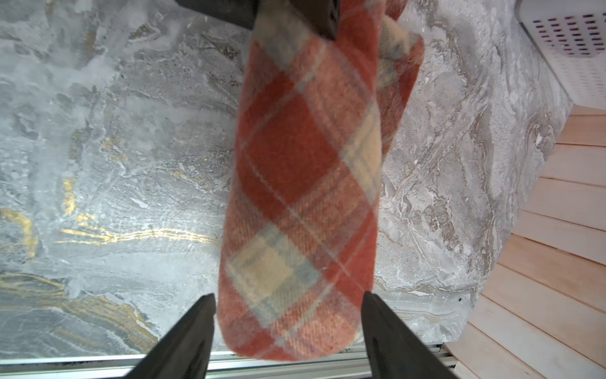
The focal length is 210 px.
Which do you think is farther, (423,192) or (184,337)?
(423,192)

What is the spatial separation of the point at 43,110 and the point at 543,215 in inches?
27.86

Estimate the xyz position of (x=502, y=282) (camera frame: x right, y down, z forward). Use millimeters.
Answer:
(434, 183, 438)

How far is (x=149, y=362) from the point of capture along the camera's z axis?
2.37 inches

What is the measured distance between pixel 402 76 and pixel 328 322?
19.4 centimetres

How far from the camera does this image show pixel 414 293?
1.066 ft

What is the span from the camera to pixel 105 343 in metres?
0.165

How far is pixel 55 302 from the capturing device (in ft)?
0.482

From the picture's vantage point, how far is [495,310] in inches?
17.21

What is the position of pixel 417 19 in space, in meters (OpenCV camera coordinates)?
(0.125, -0.158, 0.214)

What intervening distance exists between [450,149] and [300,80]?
0.268 meters

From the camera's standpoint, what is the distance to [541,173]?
0.405 meters

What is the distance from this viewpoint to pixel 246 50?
15.9cm

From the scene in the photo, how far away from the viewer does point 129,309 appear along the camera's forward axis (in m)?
0.167

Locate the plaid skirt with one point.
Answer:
(305, 164)

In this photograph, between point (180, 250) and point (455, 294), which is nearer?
point (180, 250)

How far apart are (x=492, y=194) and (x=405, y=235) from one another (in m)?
0.200

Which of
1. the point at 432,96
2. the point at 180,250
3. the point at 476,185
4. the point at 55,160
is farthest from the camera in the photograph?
the point at 476,185
